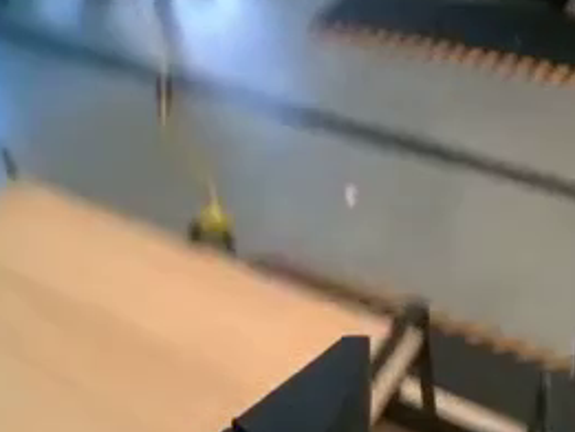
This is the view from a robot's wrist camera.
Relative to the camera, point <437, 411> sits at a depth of 53.8 cm.
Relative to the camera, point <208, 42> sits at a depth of 286.7 cm.
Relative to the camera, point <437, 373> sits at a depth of 55.9 cm.
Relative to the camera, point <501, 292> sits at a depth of 172.4 cm.
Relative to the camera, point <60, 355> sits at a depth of 49.5 cm.
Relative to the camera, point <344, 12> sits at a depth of 291.1 cm.
